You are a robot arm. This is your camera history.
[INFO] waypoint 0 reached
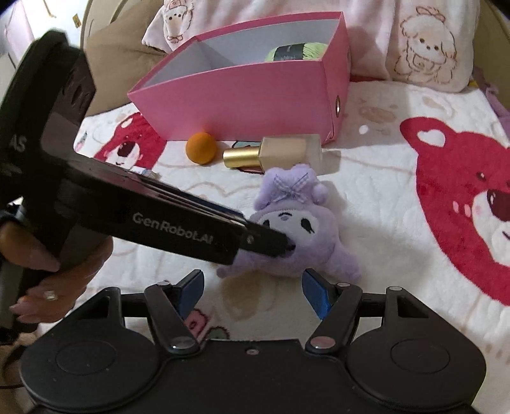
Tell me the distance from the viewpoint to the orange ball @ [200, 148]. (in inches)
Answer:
11.2 inches.
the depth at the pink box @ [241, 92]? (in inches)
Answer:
8.9 inches.
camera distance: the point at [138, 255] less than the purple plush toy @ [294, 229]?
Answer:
No.
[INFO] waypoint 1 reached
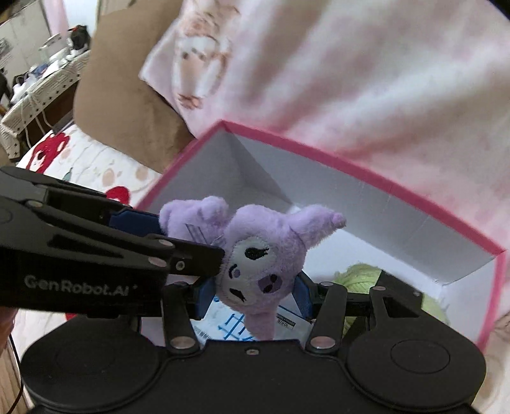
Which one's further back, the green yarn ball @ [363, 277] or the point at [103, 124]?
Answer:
The point at [103, 124].
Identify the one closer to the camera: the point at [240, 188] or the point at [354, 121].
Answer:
The point at [354, 121].
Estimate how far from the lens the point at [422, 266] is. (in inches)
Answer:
7.8 inches.
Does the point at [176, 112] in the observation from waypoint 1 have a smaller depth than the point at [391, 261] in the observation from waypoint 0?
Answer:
No.
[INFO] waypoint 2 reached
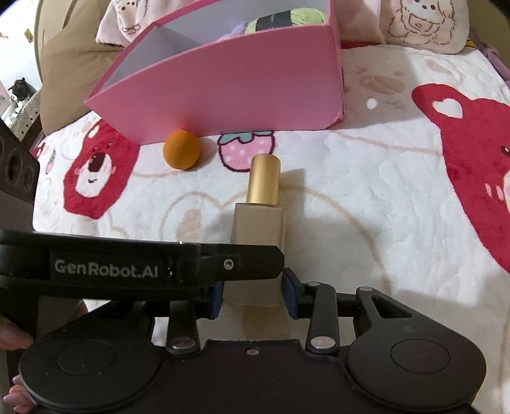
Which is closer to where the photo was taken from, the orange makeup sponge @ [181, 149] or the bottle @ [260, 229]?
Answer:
The bottle.
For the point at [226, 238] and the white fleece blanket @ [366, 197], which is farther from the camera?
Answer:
The point at [226, 238].
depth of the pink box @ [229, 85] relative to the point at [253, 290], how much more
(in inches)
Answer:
1.9 inches.
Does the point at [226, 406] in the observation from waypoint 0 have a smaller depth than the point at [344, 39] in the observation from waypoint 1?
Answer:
Yes.
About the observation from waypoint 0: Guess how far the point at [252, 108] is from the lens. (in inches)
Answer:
9.6 inches.
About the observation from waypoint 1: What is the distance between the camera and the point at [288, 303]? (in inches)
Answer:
8.5 inches.
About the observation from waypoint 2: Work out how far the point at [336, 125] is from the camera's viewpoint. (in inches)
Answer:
8.0 inches.
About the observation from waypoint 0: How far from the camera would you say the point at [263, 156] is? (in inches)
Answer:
9.7 inches.
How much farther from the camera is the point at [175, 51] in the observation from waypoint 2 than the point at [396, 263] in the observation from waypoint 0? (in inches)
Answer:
6.9 inches.
